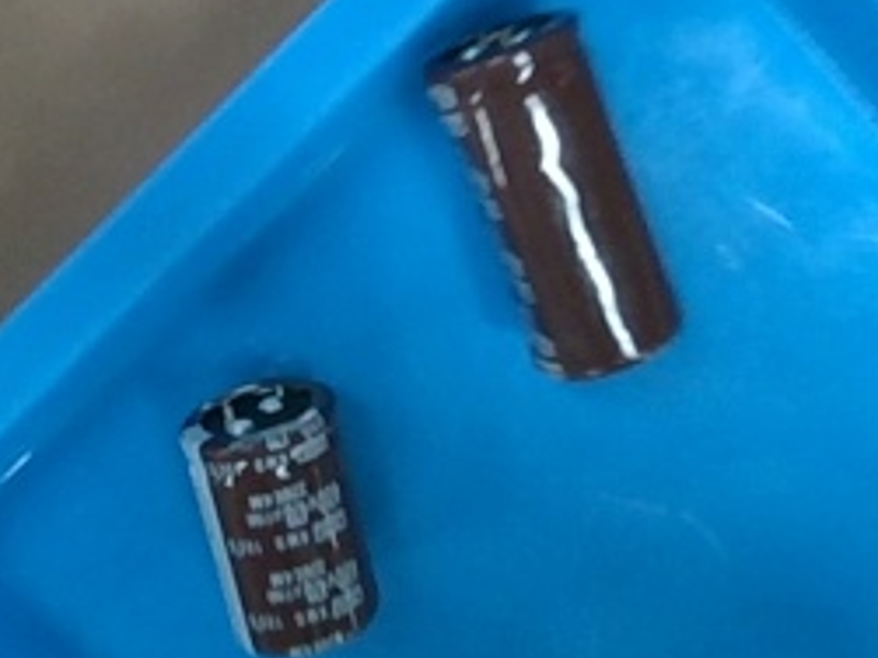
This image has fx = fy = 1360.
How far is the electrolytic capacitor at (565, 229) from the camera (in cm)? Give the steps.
Actual span ≈ 6.3 cm
Opposite edges: (493, 33), (616, 368)
Span in the image = √((616 − 493)² + (368 − 33)²) = 357 px
Distance from the camera = focal length × actual span / span in the image = 1360 × 6.3 / 357 = 24.0 cm
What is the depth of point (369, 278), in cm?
26.5
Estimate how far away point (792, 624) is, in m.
0.288
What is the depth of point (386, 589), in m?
0.286
